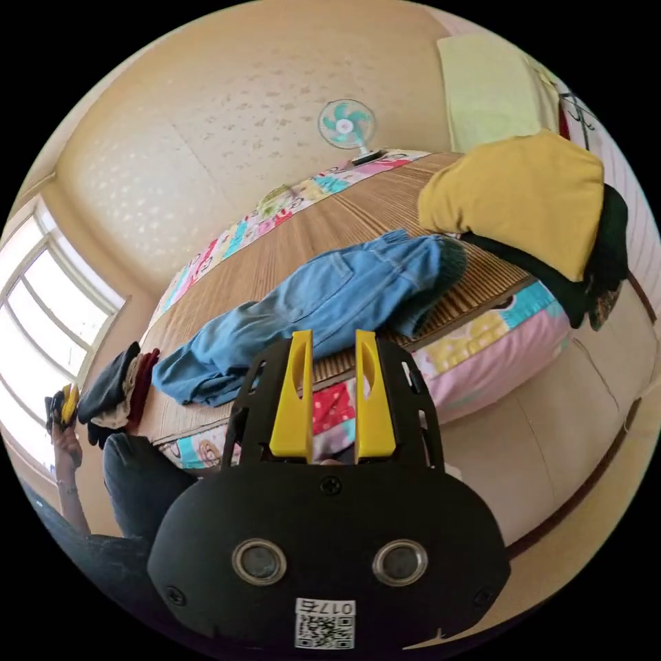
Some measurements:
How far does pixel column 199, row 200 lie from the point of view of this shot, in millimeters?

1060

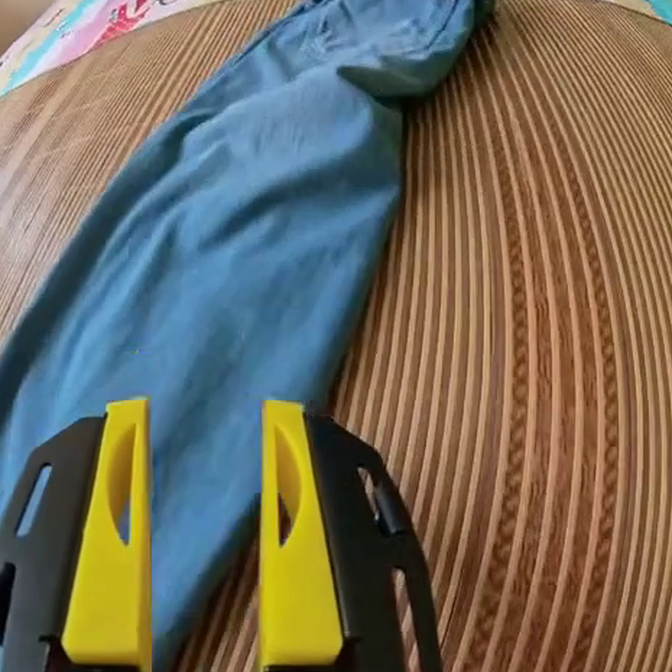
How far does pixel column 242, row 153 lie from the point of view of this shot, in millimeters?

270

